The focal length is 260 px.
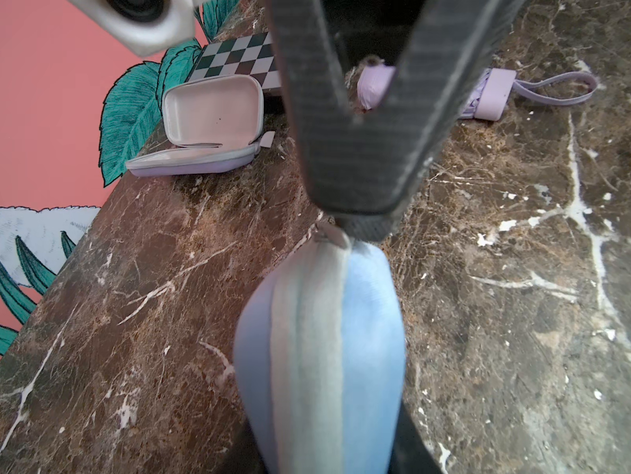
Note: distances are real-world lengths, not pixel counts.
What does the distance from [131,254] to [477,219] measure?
16.65 inches

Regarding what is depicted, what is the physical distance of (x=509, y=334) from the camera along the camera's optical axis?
0.200 metres

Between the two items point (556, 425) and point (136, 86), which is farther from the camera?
point (136, 86)

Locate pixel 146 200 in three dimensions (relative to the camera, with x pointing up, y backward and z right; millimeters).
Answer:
(52, -409, -257)

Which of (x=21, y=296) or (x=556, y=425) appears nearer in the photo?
(x=556, y=425)

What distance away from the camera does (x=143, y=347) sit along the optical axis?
0.996ft

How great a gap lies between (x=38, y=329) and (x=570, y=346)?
587 mm

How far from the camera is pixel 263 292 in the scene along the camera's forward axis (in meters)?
0.065

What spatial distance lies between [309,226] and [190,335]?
16.8cm

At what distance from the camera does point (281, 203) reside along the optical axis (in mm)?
323

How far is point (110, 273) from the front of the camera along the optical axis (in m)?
0.370

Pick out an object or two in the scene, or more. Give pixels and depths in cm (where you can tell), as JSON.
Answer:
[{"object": "blue sleeve", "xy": [318, 349]}, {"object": "lilac sleeve", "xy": [212, 110], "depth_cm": 40.0}]

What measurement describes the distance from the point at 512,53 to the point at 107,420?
0.580 metres

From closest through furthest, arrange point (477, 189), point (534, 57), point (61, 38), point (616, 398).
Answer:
point (616, 398) < point (477, 189) < point (534, 57) < point (61, 38)

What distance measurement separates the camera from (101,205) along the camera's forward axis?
1.557ft

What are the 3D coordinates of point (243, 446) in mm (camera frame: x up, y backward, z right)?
(-47, -66, -17)

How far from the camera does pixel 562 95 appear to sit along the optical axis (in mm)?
260

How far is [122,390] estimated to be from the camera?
0.290 m
